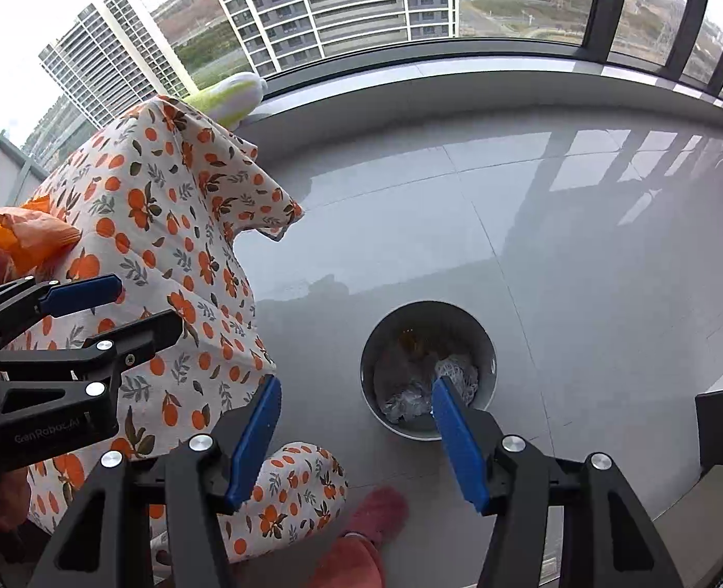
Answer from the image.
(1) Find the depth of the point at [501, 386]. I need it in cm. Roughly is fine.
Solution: ~69 centimetres
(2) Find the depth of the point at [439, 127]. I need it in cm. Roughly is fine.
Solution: ~100 centimetres
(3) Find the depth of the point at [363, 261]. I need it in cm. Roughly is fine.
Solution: ~86 centimetres
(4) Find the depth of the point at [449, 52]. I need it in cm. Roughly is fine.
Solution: ~87 centimetres
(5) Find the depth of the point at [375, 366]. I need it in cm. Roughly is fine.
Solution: ~60 centimetres
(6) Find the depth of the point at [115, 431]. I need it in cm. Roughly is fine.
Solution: ~7 centimetres
